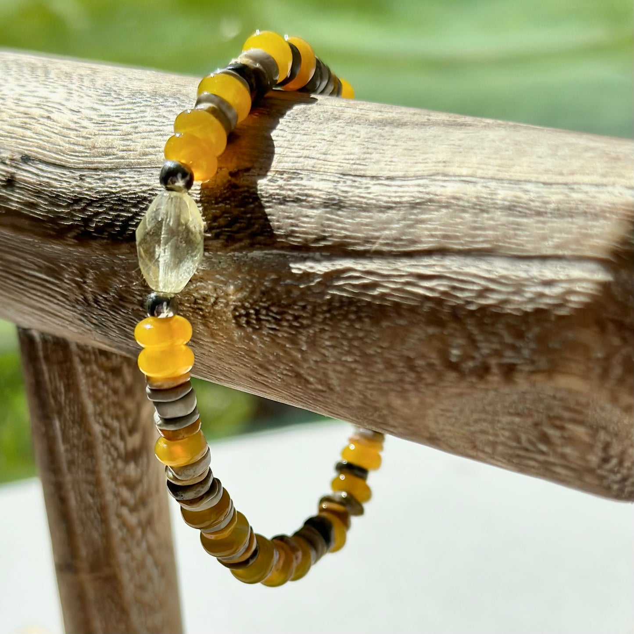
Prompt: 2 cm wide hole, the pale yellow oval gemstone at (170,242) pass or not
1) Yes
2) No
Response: 1

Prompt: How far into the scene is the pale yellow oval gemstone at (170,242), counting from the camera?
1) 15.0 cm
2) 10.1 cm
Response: 1

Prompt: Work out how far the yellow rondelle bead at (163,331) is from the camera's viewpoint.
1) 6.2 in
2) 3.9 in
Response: 1

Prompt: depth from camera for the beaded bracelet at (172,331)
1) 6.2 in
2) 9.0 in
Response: 1

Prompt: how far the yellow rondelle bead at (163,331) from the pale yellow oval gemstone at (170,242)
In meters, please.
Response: 0.014 m.

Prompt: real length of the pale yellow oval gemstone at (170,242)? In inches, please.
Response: 0.5 in.

